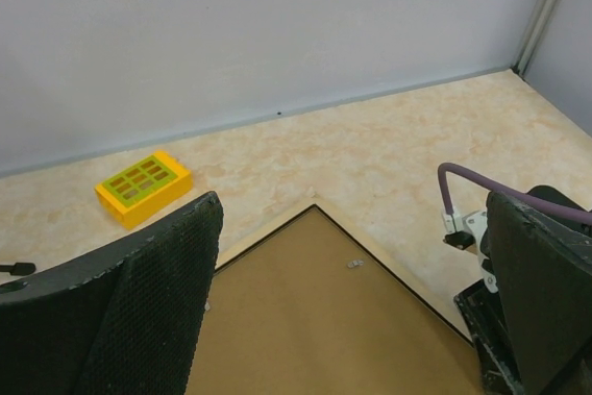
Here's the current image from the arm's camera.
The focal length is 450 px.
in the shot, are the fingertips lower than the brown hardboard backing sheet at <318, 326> no
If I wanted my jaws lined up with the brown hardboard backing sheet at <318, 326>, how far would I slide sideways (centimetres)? 4 cm left
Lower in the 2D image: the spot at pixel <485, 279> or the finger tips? the spot at pixel <485, 279>
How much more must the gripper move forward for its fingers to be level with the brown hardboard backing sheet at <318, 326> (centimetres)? 8 cm
